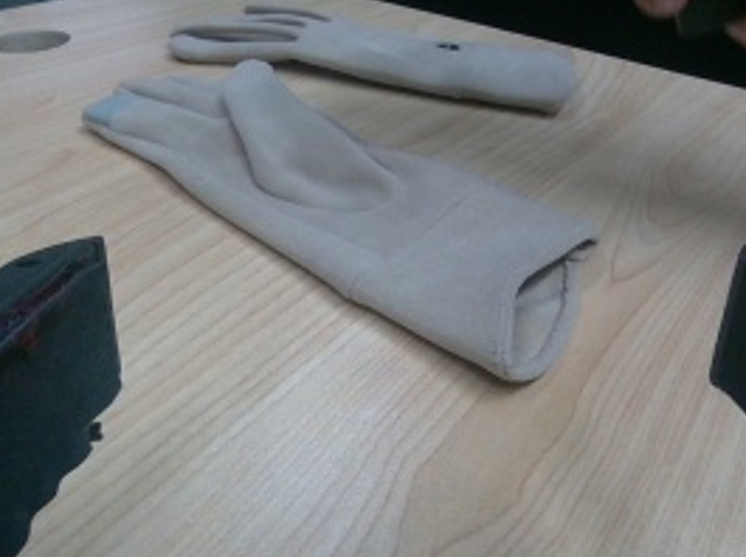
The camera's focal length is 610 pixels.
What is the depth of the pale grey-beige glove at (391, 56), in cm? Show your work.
True size ≈ 24.1 cm
Endpoints: (186, 27), (576, 82)
Size in the image = √((576 - 186)² + (82 - 27)²) = 394 px
Depth = focal length × true size / size in the image = 610 × 24.1 / 394 = 37.3 cm
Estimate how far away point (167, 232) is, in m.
0.23
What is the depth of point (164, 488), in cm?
14.2
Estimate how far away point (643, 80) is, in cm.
37.6
